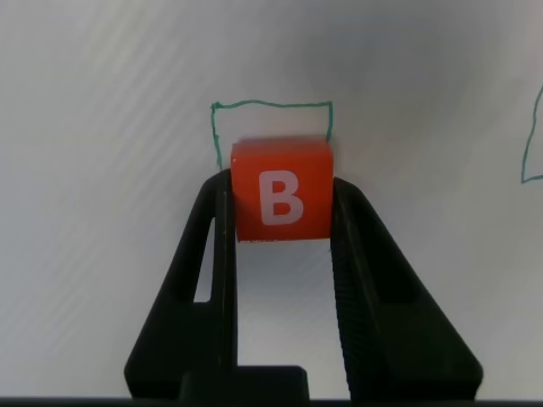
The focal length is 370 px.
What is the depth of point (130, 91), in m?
0.12
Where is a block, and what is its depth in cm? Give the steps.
Position in the image: (281, 167)
Edge pixels: (233, 191), (331, 187)
Span in pixels = sqrt((331 - 233)^2 + (191 - 187)^2) = 98 px
True span ≈ 3.0 cm
Depth = focal length * true span / span in pixels = 370 * 3.0 / 98 = 11.3 cm
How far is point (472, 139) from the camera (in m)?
0.13
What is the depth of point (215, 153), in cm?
12.7
